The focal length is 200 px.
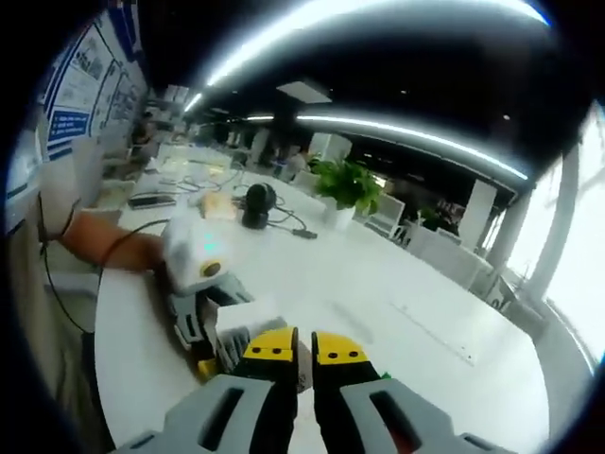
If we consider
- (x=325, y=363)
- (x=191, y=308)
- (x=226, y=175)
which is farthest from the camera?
(x=226, y=175)

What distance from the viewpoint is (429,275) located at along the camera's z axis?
0.754m

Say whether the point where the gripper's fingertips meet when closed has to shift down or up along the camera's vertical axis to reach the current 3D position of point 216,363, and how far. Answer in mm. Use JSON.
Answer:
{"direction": "down", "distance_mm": 81}

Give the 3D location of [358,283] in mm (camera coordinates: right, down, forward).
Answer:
(120, 132, 503)

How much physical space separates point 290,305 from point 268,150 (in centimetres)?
515.7

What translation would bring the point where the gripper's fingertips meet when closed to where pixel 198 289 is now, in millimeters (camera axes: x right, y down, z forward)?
(-148, 13, 76)

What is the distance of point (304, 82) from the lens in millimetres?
2754

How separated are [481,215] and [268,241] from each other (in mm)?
4470

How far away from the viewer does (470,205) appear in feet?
10.692

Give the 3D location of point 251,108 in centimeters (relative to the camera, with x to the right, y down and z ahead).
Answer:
(-160.0, -327.6, 435.8)

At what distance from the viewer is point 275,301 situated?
13.19 inches

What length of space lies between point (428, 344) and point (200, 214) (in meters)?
0.695

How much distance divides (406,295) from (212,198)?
67.1 centimetres

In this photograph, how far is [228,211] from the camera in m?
0.578

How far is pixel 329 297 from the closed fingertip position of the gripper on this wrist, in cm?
28.7

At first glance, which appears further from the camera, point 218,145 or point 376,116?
point 218,145

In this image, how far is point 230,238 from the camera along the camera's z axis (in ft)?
1.580

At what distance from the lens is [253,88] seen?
345.3cm

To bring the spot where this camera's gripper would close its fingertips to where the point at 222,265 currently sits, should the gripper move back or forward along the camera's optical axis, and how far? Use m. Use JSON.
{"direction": "forward", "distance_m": 0.078}

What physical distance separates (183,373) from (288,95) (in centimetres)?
445.2

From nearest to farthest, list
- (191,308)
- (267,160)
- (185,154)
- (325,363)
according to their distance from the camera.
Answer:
(325,363)
(191,308)
(185,154)
(267,160)

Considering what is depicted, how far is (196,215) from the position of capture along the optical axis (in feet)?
1.727

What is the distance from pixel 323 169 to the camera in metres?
0.850

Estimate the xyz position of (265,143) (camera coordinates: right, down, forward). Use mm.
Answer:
(-1239, -2333, 4750)

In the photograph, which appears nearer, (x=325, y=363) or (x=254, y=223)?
(x=325, y=363)

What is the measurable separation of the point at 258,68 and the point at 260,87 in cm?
75.6
